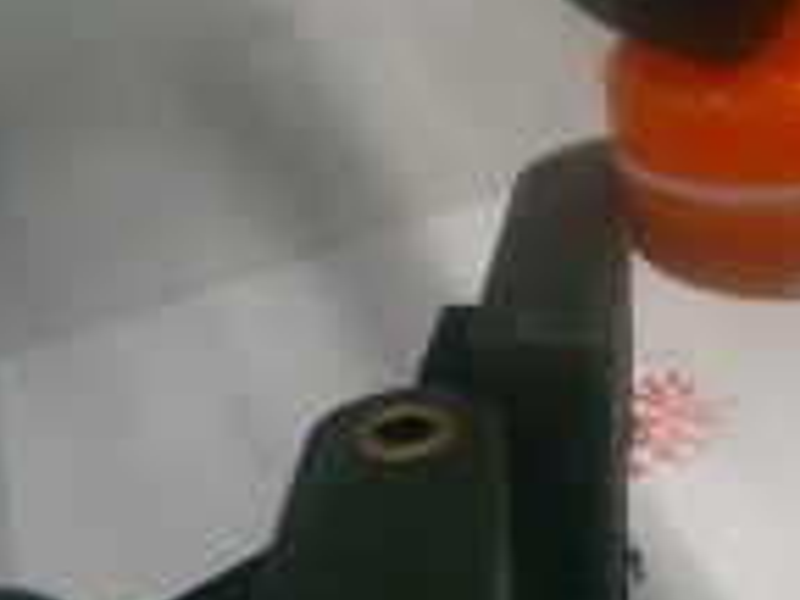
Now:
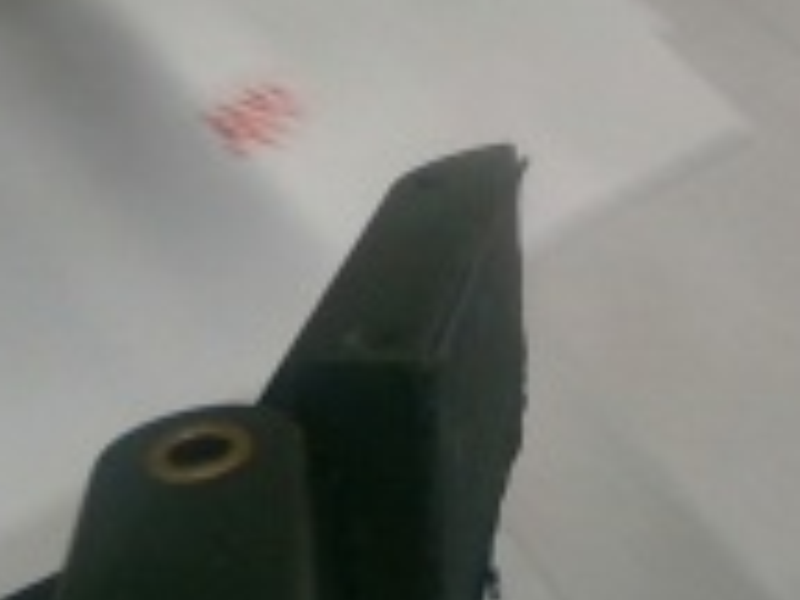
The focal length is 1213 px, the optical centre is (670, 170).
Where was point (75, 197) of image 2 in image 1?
hidden
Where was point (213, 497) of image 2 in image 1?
on the gripper
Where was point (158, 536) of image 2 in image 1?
on the gripper
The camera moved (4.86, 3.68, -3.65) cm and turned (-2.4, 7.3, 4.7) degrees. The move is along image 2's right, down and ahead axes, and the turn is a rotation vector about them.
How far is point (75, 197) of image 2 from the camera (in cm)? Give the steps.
Same point in image 1: hidden, so can't triangulate
Estimated depth ≈ 19.0 cm
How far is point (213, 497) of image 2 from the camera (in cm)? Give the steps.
Same point in image 1: it moves with the camera, so can't triangulate
Estimated depth ≈ 6.2 cm
